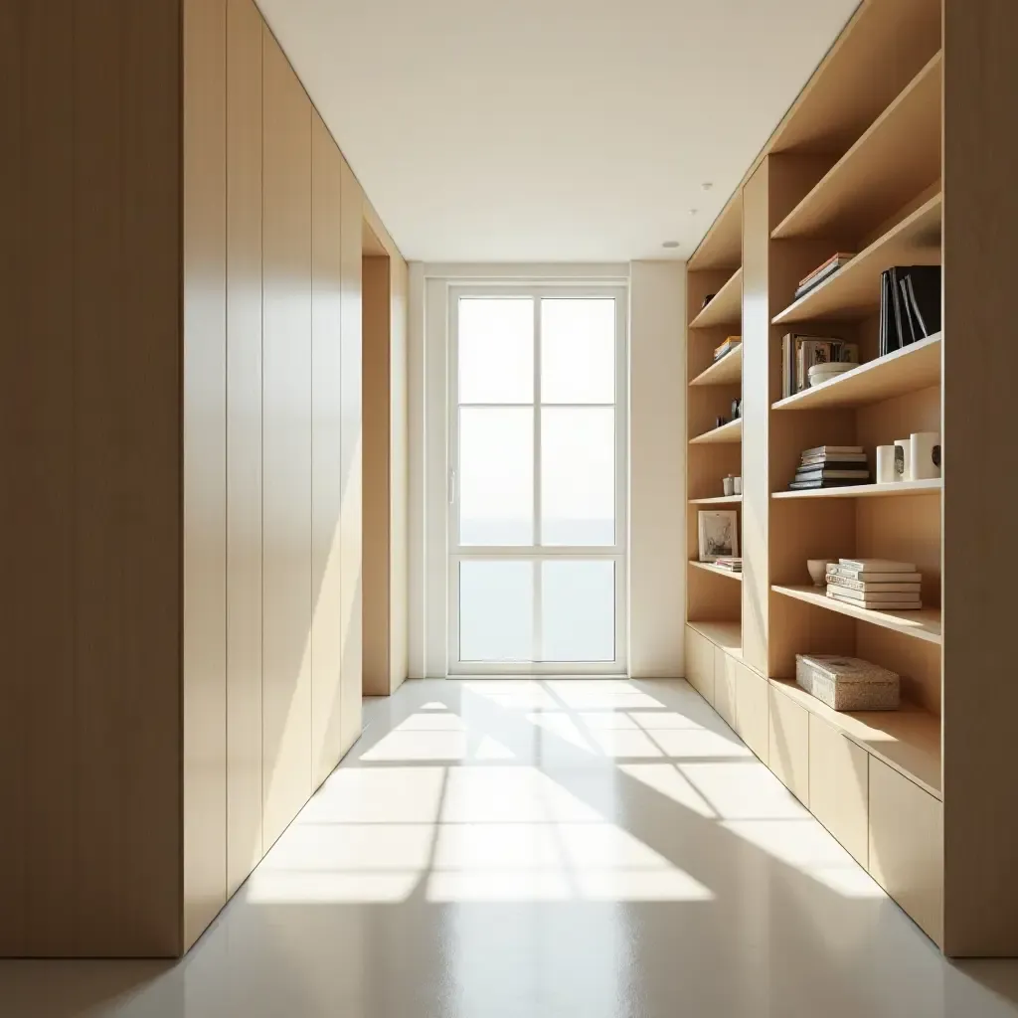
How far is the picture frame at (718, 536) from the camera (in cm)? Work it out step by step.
Edge pixels: (713, 510), (713, 561)
True span ≈ 33.9 cm
Span in the image = 561 − 510 = 51 px
Focal length ≈ 880 px
Distance from the camera = focal length × true span ÷ span in the image = 880 × 33.9 ÷ 51 = 584.9 cm
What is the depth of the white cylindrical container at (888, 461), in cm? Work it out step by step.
Edge pixels: (884, 445), (887, 483)
True span ≈ 12.6 cm
Span in the image = √((887 − 884)² + (483 − 445)²) = 38 px
Distance from the camera = focal length × true span ÷ span in the image = 880 × 12.6 ÷ 38 = 291.8 cm
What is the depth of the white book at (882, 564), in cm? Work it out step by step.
Edge pixels: (838, 565), (916, 567)
True span ≈ 26.8 cm
Span in the image = √((916 − 838)² + (567 − 565)²) = 78 px
Distance from the camera = focal length × true span ÷ span in the image = 880 × 26.8 ÷ 78 = 302.4 cm
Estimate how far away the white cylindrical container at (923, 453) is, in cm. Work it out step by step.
Edge pixels: (924, 432), (925, 479)
True span ≈ 14.3 cm
Span in the image = √((925 − 924)² + (479 − 432)²) = 47 px
Distance from the camera = focal length × true span ÷ span in the image = 880 × 14.3 ÷ 47 = 267.7 cm
